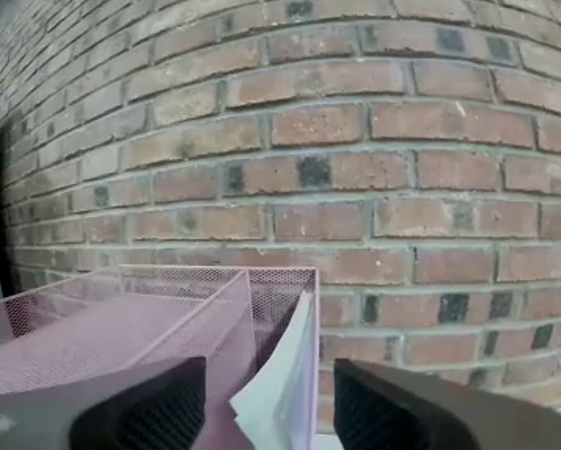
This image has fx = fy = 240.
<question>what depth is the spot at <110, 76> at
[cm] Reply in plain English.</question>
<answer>The spot at <110, 76> has a depth from the camera of 33.7 cm.</answer>
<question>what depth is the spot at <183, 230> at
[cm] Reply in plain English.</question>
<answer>The spot at <183, 230> has a depth from the camera of 32.8 cm.</answer>
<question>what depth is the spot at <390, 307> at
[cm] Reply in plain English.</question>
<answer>The spot at <390, 307> has a depth from the camera of 28.2 cm.</answer>
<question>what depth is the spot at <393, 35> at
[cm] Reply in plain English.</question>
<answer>The spot at <393, 35> has a depth from the camera of 25.5 cm.</answer>
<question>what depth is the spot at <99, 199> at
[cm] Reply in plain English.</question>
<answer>The spot at <99, 199> has a depth from the camera of 35.7 cm.</answer>
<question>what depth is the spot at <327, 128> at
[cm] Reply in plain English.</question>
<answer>The spot at <327, 128> has a depth from the camera of 28.1 cm.</answer>
